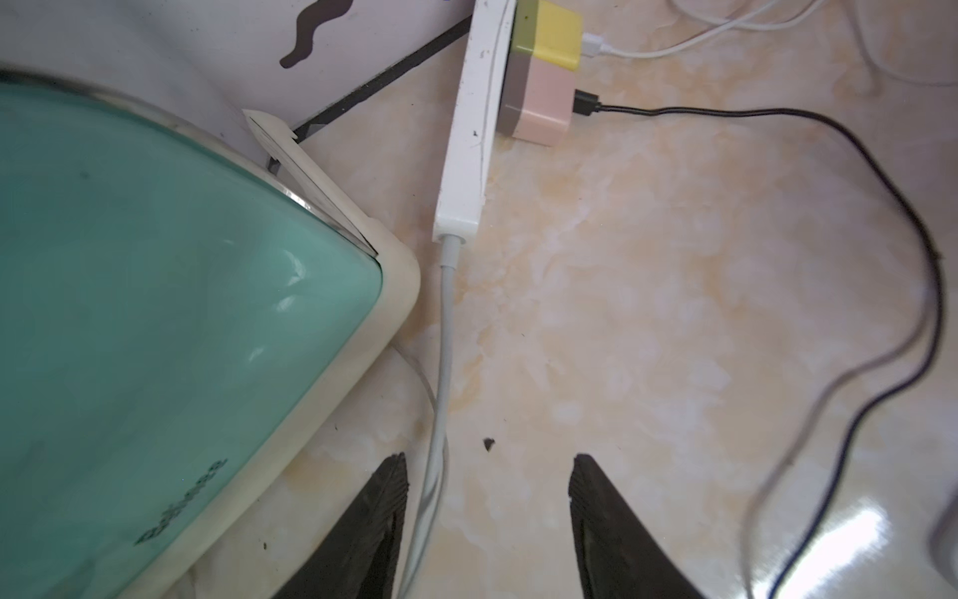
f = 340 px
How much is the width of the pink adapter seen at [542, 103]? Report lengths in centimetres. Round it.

4 cm

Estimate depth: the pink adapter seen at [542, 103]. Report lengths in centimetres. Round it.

20 cm

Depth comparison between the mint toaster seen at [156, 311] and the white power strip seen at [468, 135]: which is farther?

the white power strip

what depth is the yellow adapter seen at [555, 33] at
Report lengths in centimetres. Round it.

21 cm

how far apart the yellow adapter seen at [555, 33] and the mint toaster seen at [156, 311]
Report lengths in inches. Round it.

9 in

